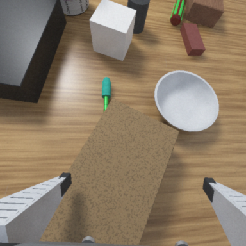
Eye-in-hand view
Gripper pointing at the box at (114, 179) with under 0.4 inches of offset from its axis? Yes or no? Answer: no
Please give the horizontal and the vertical move that line up the jaws with the screwdriver. Roughly is fine. Don't use digits. Answer: three inches to the right / eight inches up
Quick one: fingertip distance to the cylinder at (140, 13)? Roughly is fine. Don't use digits. Answer: ten inches
Move the end effector until it points at the block at (192, 39) — how far in each direction, sideways and vertical? Roughly is fine. Don't use digits. Answer: four inches to the right / six inches up
How should I move — left/right, up/down — so the gripper aims at the bowl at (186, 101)? Roughly is fine. Don't use digits. Answer: three inches to the right / two inches up
